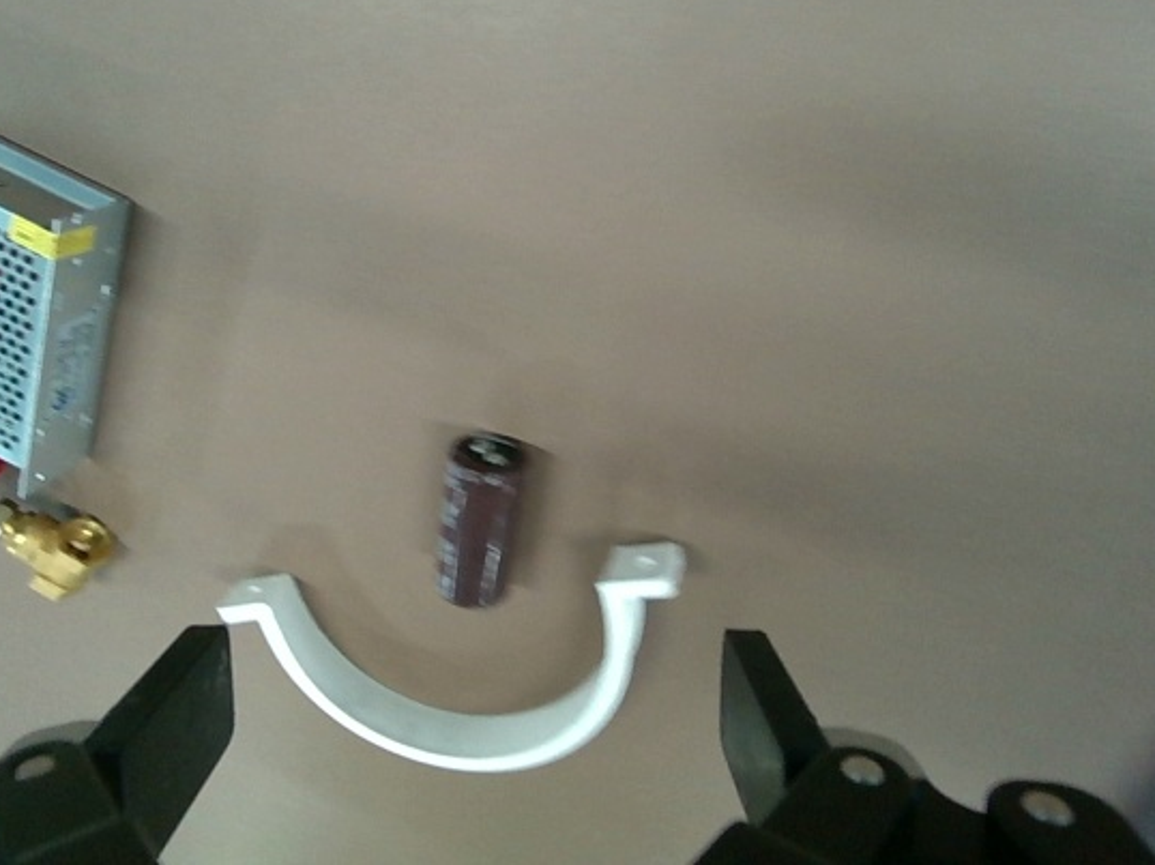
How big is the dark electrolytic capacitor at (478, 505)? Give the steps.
Physical size ≈ 6.6 cm
Edge pixels: (462, 606), (491, 434)
Size in the image = √((491 - 462)² + (606 - 434)²) = 174 px
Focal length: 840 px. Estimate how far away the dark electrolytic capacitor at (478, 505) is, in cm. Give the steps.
Distance = focal length × physical size / size in the image = 840 × 6.6 / 174 = 31.9 cm
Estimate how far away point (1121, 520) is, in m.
0.270
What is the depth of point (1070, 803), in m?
0.094
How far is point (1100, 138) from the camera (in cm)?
23.5
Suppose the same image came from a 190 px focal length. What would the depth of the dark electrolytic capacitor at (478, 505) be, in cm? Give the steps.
Distance = focal length × physical size / size in the image = 190 × 6.6 / 174 = 7.2 cm
